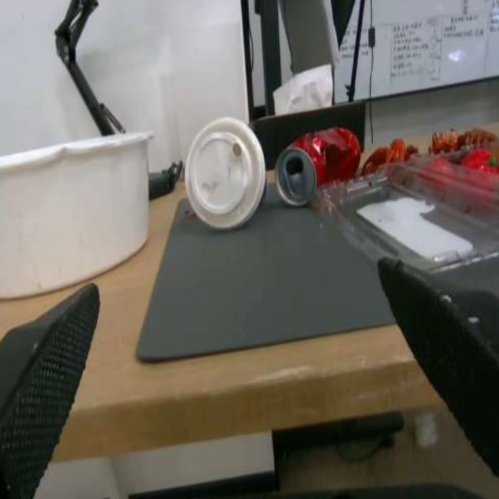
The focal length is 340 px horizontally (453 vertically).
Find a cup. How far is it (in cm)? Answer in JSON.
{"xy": [224, 174], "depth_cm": 35.8}
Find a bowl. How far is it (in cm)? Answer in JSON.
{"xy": [42, 208], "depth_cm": 27.9}
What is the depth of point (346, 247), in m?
0.282
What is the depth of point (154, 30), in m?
0.739
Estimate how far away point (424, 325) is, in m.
0.095
